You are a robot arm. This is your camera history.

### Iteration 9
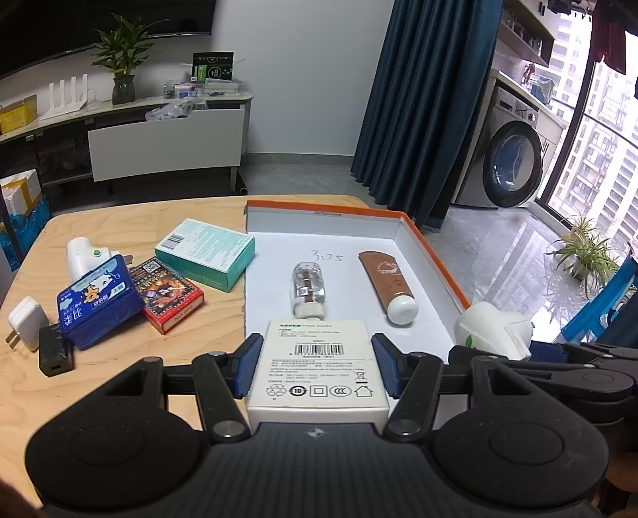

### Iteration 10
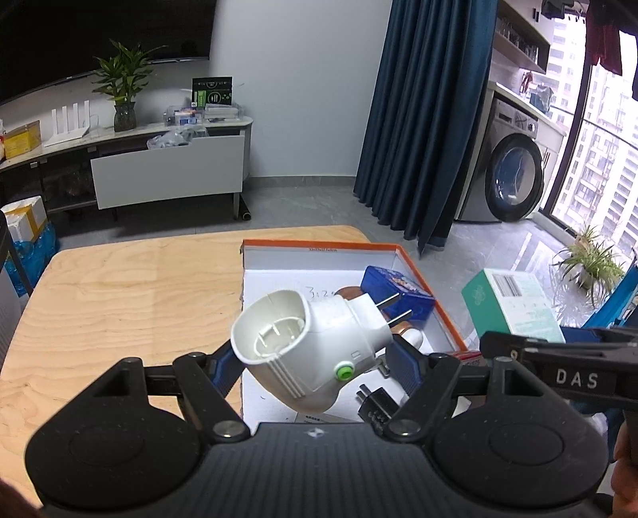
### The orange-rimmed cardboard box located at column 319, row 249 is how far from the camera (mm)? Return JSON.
{"value_mm": 344}

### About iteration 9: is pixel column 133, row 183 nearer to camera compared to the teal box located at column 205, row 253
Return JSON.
{"value": false}

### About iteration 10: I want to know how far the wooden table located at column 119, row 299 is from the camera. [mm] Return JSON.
{"value_mm": 276}

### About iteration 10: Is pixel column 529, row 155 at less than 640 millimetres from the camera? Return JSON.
{"value": false}

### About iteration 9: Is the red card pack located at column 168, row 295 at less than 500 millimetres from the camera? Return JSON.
{"value": true}

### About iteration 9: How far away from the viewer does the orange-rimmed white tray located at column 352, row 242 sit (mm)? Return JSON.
{"value_mm": 347}

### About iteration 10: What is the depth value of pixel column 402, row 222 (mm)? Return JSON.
{"value_mm": 1183}

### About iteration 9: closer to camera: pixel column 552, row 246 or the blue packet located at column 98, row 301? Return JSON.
{"value": "blue packet located at column 98, row 301"}

